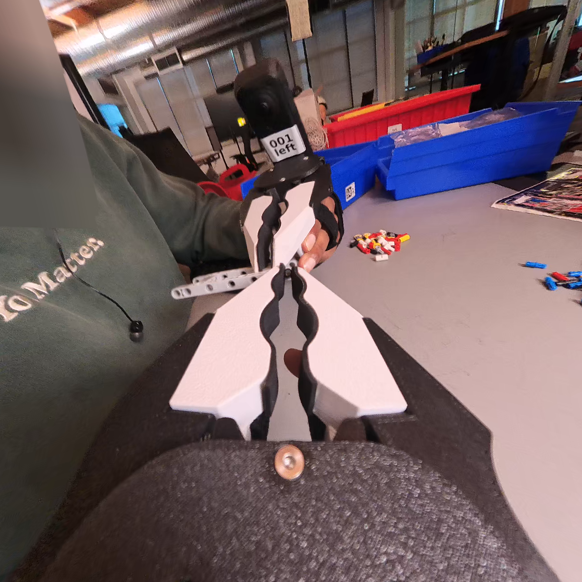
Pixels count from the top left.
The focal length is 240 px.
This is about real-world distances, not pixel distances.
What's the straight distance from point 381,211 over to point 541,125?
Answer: Looks like 0.272 m.
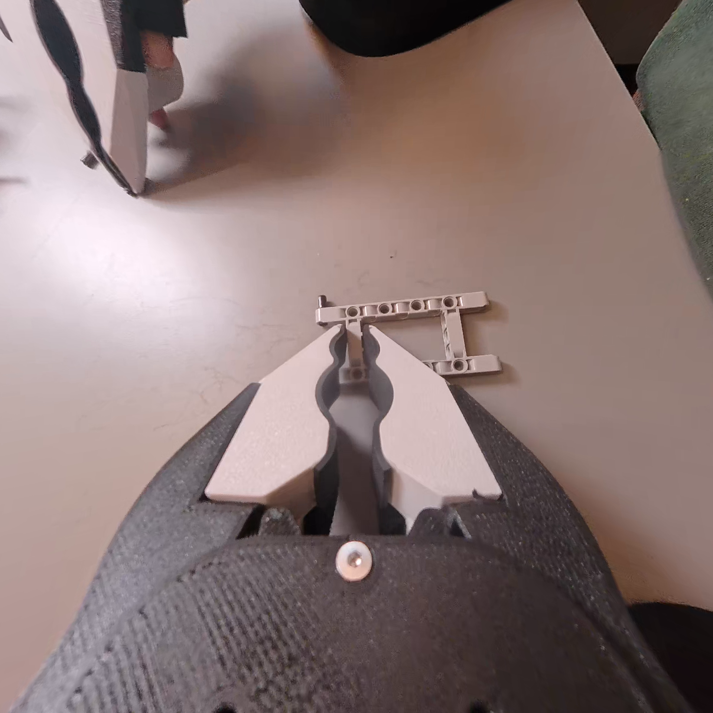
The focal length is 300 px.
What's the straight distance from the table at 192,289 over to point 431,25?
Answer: Looks like 0.231 m.
